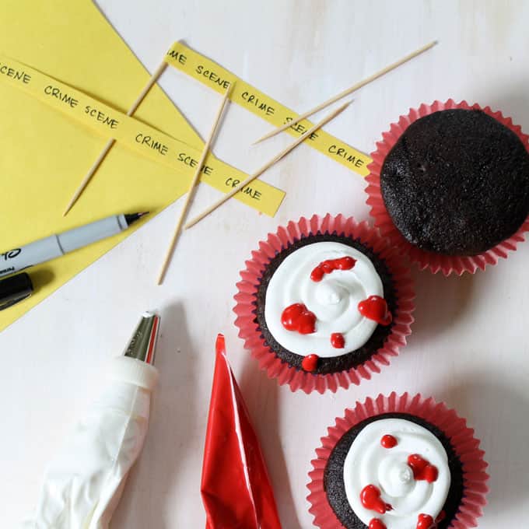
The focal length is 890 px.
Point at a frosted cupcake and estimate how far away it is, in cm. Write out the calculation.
Position in the image: (324, 303)
Edges: (250, 350), (397, 255)
Apparent size = √((397 − 250)² + (350 − 255)²) = 175 px
True size ≈ 5.9 cm
Distance from the camera = focal length × true size / apparent size = 890 × 5.9 / 175 = 30.0 cm
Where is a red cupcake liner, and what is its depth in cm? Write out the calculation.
Position in the image: (252, 290)
Edges: (246, 348), (398, 256)
Apparent size = √((398 − 246)² + (348 − 256)²) = 178 px
True size ≈ 6.4 cm
Distance from the camera = focal length × true size / apparent size = 890 × 6.4 / 178 = 32.0 cm
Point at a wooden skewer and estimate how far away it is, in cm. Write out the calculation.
Position in the image: (192, 187)
Edges: (159, 284), (229, 85)
Apparent size = √((229 − 159)² + (284 − 85)²) = 211 px
True size ≈ 7.9 cm
Distance from the camera = focal length × true size / apparent size = 890 × 7.9 / 211 = 33.3 cm
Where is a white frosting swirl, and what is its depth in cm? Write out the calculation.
Position in the image: (322, 299)
Edges: (277, 340), (369, 259)
Apparent size = √((369 − 277)² + (340 − 259)²) = 123 px
True size ≈ 4.1 cm
Distance from the camera = focal length × true size / apparent size = 890 × 4.1 / 123 = 29.7 cm
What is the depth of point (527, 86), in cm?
33.5
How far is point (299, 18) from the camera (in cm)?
33.7
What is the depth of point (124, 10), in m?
0.34
